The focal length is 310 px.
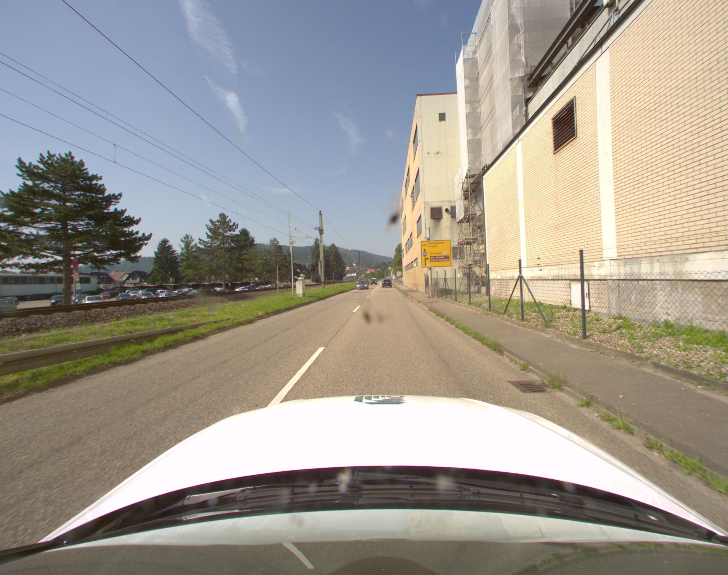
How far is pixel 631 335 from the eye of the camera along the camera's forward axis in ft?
20.0

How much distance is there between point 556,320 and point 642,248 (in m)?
2.60

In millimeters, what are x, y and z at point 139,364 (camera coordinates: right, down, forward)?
(-4542, 1535, 6463)

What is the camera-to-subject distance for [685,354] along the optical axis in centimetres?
465

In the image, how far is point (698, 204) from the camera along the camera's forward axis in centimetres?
541

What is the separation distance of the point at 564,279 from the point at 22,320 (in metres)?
16.5

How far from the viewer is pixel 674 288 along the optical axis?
606cm

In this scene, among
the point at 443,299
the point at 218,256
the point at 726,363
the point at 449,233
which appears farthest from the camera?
the point at 218,256

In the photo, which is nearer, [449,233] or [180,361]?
[180,361]

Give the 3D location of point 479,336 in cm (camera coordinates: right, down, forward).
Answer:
(285, 118, 753)

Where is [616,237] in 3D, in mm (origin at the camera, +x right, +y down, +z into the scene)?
(6356, -1243, 7490)

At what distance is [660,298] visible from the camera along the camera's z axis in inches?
251

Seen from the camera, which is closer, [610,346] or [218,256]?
[610,346]

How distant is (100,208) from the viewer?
25532mm

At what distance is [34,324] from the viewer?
8737mm

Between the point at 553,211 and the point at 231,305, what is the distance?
49.6 feet

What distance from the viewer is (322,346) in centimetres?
755

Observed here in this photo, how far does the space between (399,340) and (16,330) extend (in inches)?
383

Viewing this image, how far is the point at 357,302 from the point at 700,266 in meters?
18.2

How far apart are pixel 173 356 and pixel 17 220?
91.7 ft

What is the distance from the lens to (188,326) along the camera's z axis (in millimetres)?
11069

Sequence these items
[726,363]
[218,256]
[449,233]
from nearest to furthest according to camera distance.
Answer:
1. [726,363]
2. [449,233]
3. [218,256]

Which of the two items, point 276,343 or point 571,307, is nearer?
point 276,343
